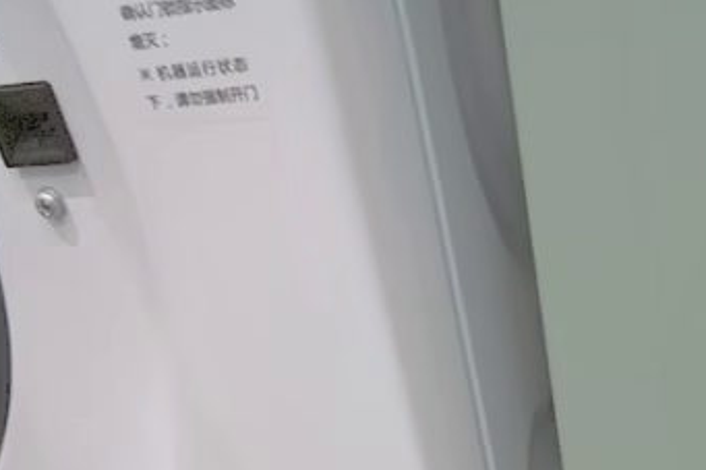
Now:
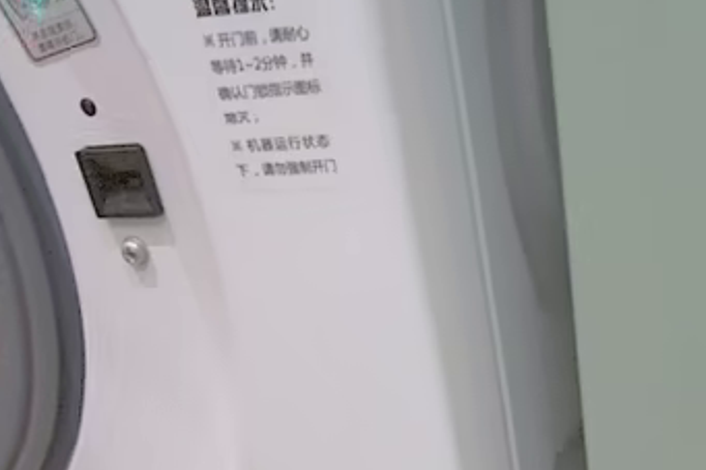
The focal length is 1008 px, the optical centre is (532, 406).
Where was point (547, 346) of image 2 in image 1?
[509, 296]
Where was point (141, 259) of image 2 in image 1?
[58, 213]
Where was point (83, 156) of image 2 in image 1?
out of view
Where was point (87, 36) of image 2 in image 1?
out of view
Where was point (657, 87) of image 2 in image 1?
out of view
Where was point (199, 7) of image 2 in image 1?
out of view
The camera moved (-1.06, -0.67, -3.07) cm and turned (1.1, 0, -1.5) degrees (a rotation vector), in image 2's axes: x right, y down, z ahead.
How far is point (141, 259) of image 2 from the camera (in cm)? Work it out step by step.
In image 1: (58, 213)
Lens distortion: small
Corrected for the turn = (58, 213) rotated by (-1.1, 0, 1.5) degrees = (65, 221)
Disparity in x = 65 − 141 = -76 px
Pixels from centre = 65 − 532 = -467 px
Depth = (focal length × move right − pixels from centre × move ahead) ÷ disparity = (1008 × (-1.06) − (-467) × (-3.07)) ÷ (-76) = (-1068.48 − 1433.69) ÷ (-76) = -2502.17 ÷ (-76) = 32.9 cm
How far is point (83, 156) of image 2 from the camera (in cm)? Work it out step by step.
In image 1: out of view, so can't triangulate
Estimated depth ≈ 30.0 cm
